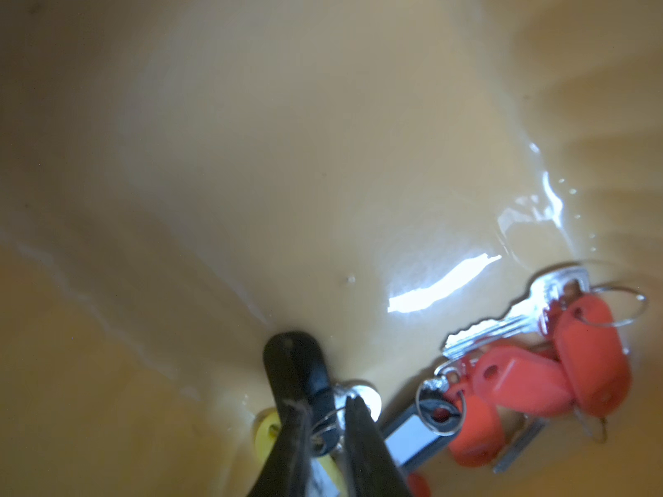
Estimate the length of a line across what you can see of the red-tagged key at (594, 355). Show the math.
Real size ≈ 2.3 cm
Edge pixels: (562, 367), (622, 346)
Size in pixels = √((622 - 562)² + (367 - 346)²) = 64 px
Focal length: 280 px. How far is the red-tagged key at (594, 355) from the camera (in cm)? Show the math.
Distance = focal length × real size / size in pixels = 280 × 2.3 / 64 = 10.1 cm
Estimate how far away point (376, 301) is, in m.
0.096
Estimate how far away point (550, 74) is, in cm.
7.5
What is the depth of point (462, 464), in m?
0.120
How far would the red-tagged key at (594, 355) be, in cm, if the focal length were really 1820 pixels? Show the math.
Distance = focal length × real size / size in pixels = 1820 × 2.3 / 64 = 65.4 cm
